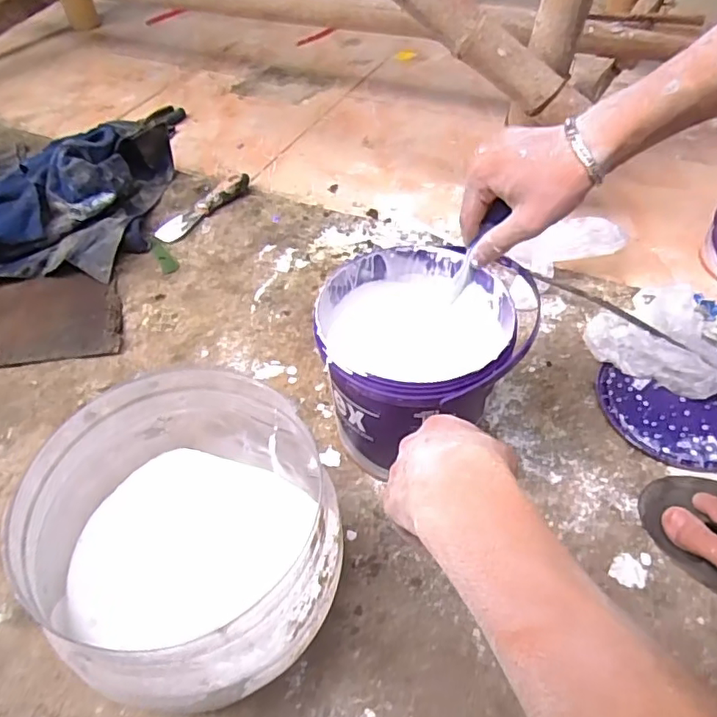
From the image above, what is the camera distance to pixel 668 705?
7.53 inches

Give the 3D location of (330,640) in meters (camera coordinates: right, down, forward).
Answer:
(-0.025, 0.258, 0.521)

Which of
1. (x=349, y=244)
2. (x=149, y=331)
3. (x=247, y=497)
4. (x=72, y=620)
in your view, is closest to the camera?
(x=72, y=620)

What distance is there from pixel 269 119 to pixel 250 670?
1110mm

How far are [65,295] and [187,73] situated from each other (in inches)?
32.95

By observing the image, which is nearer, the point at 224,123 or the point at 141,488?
the point at 141,488

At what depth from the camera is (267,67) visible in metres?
1.410

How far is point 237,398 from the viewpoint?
52.5 centimetres

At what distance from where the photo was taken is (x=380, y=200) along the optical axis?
101.8 centimetres

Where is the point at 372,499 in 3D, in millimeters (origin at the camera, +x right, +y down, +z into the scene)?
(15, 151, 611)

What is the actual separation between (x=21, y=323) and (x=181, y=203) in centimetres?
34.2

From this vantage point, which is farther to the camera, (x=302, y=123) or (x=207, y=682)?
(x=302, y=123)

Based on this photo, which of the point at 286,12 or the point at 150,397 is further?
the point at 286,12

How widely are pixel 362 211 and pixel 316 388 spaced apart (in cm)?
41.1

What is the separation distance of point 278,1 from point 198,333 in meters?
0.801

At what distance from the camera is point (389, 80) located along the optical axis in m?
1.369

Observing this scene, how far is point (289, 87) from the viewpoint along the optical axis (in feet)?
4.398

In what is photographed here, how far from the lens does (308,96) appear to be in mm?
1299

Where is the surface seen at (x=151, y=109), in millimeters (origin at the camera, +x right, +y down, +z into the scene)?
(-459, -552, 1268)

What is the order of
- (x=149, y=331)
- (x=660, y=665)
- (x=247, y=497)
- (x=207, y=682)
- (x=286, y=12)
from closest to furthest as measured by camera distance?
(x=660, y=665), (x=207, y=682), (x=247, y=497), (x=149, y=331), (x=286, y=12)

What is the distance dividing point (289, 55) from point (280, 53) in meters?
0.025

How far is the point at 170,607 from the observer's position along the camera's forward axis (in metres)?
0.499

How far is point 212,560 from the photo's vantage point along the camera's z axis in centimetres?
52.8
